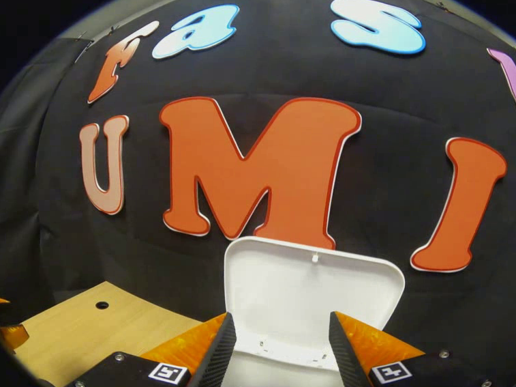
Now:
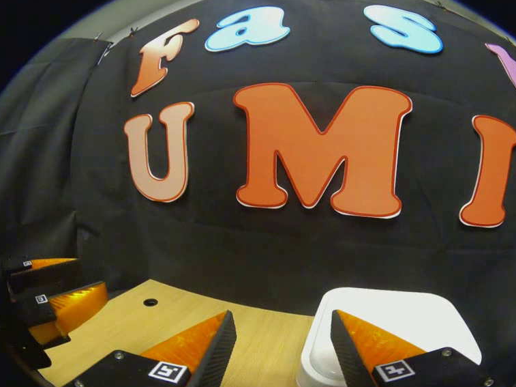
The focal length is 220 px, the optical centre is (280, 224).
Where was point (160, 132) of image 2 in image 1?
[103, 144]
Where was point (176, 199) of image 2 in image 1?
[117, 213]
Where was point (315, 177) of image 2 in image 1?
[236, 207]
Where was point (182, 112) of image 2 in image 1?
[119, 126]
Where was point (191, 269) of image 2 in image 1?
[136, 278]
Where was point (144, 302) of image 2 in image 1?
[96, 305]
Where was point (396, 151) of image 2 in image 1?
[333, 182]
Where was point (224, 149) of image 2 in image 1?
[152, 169]
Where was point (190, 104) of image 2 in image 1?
[125, 118]
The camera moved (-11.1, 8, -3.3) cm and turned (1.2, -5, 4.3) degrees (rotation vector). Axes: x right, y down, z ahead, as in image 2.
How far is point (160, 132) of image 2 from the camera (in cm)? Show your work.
In image 1: (103, 144)
Lens distortion: too large to triangulate
Depth by eye ≈ 45.1 cm
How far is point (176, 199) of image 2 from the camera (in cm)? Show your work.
In image 1: (117, 213)
Lens distortion: too large to triangulate
Depth by eye ≈ 52.5 cm
